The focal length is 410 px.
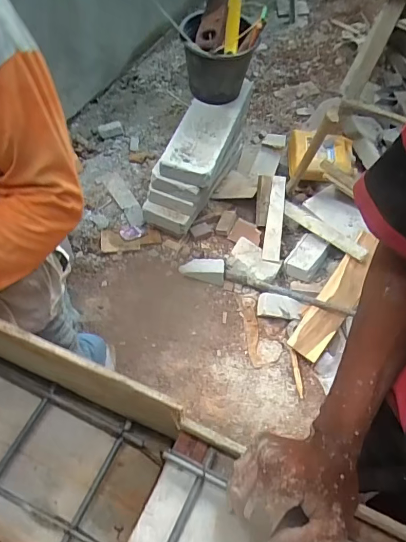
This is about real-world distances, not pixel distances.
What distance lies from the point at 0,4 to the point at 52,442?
54.1cm

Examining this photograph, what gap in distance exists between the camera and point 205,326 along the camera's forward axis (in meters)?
1.56

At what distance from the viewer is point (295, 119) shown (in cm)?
262.3

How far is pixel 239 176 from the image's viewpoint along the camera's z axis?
2.00 meters

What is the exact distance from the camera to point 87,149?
2154 mm

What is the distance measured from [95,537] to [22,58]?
57.6 centimetres

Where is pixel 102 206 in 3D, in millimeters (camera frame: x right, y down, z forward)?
(-463, -296, 1877)

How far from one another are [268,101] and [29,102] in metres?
2.55

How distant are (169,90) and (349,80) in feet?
3.85

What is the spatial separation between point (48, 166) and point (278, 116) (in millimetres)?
2379

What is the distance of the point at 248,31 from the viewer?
1650 millimetres

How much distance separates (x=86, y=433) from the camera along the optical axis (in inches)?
23.04

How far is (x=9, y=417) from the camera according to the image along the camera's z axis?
59.6 cm

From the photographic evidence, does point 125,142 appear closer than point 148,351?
No

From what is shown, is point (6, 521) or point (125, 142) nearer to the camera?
point (6, 521)

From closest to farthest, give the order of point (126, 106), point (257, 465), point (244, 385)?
point (257, 465), point (244, 385), point (126, 106)

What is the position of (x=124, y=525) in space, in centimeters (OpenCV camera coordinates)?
(-10.1, 32.8, 52.8)

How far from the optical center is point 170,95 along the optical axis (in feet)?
8.46

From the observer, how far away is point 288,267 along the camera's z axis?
1685 millimetres

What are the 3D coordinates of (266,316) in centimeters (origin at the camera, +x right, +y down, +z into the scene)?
(24.2, 17.2, 154.5)

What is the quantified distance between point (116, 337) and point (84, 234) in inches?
20.02

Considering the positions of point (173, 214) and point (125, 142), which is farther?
point (125, 142)

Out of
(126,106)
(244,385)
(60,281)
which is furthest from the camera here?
(126,106)
